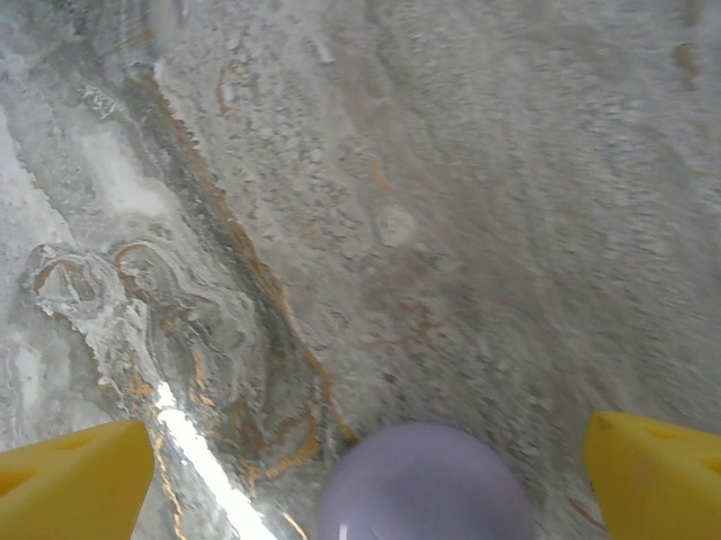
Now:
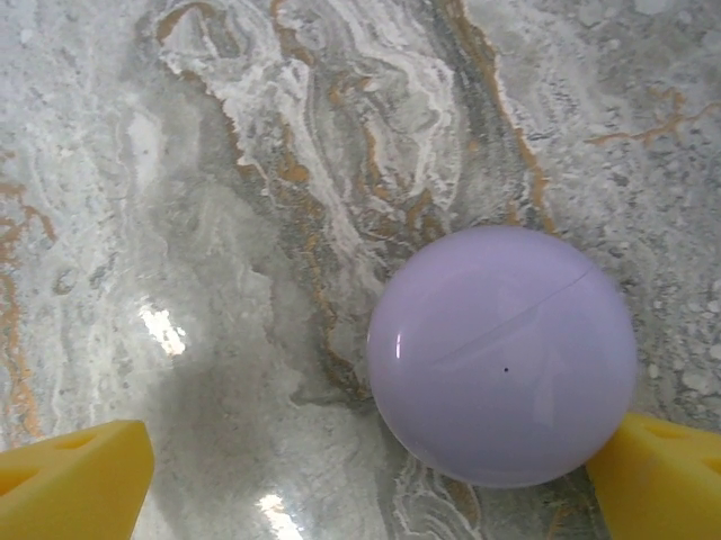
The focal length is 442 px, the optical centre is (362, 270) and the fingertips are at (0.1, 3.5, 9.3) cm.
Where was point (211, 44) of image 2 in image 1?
[74, 291]
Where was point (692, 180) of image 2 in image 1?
[446, 375]
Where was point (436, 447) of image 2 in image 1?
out of view
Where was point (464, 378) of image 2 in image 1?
out of view
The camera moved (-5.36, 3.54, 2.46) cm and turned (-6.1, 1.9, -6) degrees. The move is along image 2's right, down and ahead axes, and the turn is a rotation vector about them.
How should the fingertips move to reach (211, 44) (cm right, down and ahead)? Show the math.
Match in image 1: (74, 291)
Lens distortion: small
With the camera's turn undone = (74, 291) rotated by (6.1, -1.9, 6) degrees = (53, 212)
Shift in y = 212 - 44 = 168 px
Pixels from centre = 212 - 270 = -58 px
Depth = (focal length * move down - pixels from centre * move ahead) / shift = (442 * 3.54 - (-58) * 2.46) / 168 = (1564.68 - (-142.68)) / 168 = 1707.36 / 168 = 10.2 cm
Right of the camera = (x - centre x) * depth / focal length = (211 - 362) * 10.2 / 442 = -3.5 cm
Down from the camera = (y - centre y) * depth / focal length = (44 - 270) * 10.2 / 442 = -5.2 cm
From the fingertips = (right, down, depth) - fingertips = (-3.5, -5.2, 10.2) - (0.1, 3.5, 9.3) = (-3.6, -8.7, 0.9) cm
If I closed now, would that point be between the fingertips? no
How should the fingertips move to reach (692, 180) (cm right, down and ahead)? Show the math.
Match in image 1: (446, 375)
Lens distortion: small
With the camera's turn undone = (446, 375) rotated by (6.1, -1.9, 6) degrees = (421, 333)
Shift in x = 421 - 692 = -271 px
Pixels from centre = 421 - 362 = 59 px
Depth = (focal length * move right - pixels from centre * move ahead) / shift = (442 * (-5.36) - 59 * 2.46) / (-271) = (-2369.12 - 145.14) / (-271) = -2514.26 / (-271) = 9.3 cm
Right of the camera ≈ 7.1 cm
Down from the camera ≈ -1.9 cm
From the fingertips = (right, down, depth) - fingertips = (7.1, -1.9, 9.3) - (0.1, 3.5, 9.3) = (7.0, -5.4, 0.0) cm
If I closed now, would that point be between the fingertips? no
